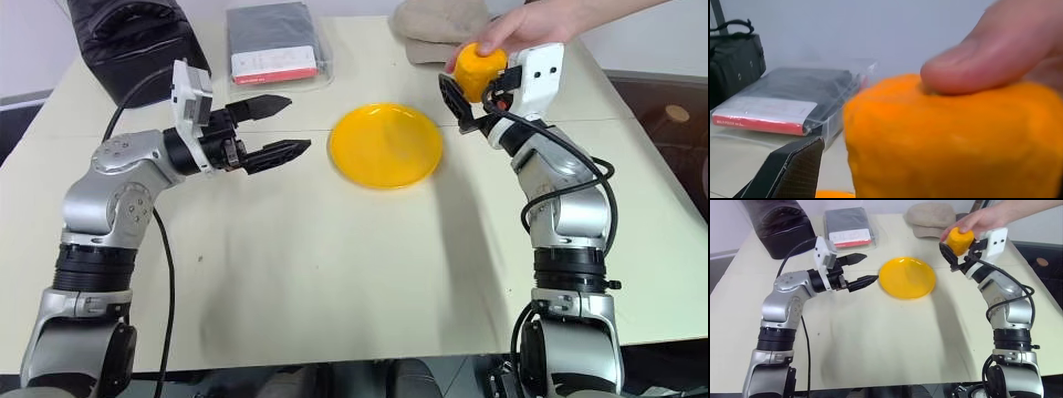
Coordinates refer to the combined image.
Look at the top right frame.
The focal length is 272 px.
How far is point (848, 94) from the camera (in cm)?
52.3
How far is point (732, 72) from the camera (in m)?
0.540
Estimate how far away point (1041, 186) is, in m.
0.065
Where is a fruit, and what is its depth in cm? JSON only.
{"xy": [956, 186], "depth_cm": 6.2}
